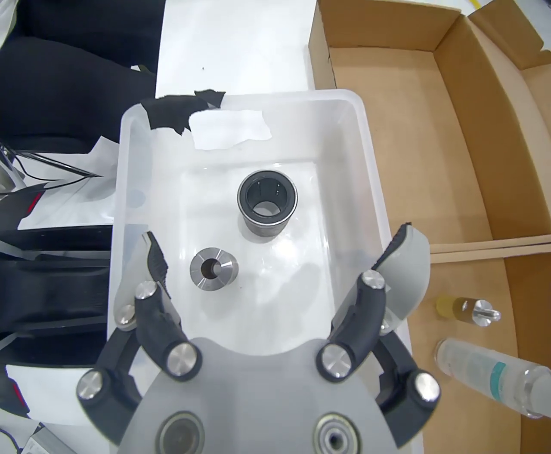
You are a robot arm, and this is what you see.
> If I'm looking through this camera, how far away is point [240, 178], in cm?
About 25.2 cm
> Tell me if the brass fitting at [467, 310] is nearer to the camera than 7 cm. (yes/no)
No
> I'd like to know the distance between the black sleeve at [267, 206] and the brass fitting at [467, 310]. Answer in cm.
About 22.5 cm
> How far is point [76, 205] from me, looking through this camera, in cm?
About 46.5 cm
